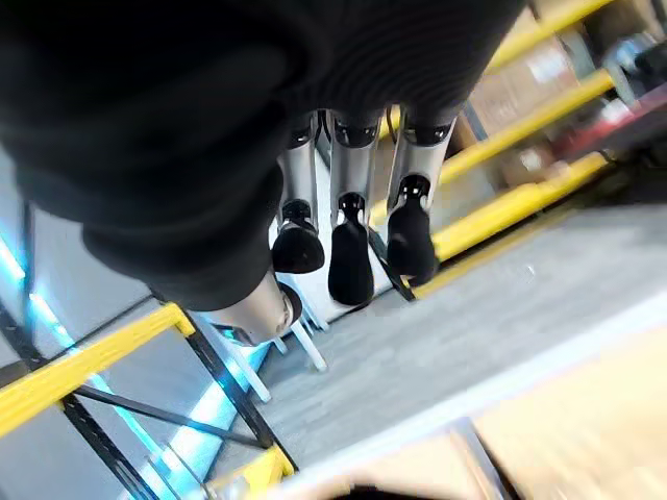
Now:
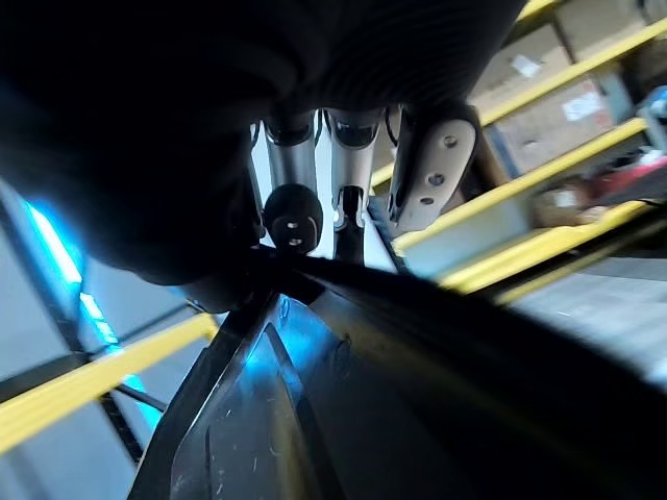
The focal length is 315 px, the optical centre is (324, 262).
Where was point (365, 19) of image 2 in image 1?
on the gripper
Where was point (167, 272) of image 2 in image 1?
on the gripper
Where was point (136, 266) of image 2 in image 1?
on the gripper
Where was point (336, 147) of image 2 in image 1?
on the gripper
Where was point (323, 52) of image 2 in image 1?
on the gripper
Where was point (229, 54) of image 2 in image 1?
on the gripper
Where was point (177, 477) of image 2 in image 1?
out of view
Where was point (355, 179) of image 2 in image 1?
on the gripper
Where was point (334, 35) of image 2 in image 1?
on the gripper
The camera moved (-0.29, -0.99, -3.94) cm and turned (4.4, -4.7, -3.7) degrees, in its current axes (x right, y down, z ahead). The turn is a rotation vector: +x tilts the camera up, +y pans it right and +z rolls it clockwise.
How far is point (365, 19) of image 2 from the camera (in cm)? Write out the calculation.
In image 1: it moves with the camera, so can't triangulate
Depth ~ 4.2 cm
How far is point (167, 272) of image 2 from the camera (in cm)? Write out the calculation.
In image 1: it moves with the camera, so can't triangulate
Depth ~ 8.1 cm
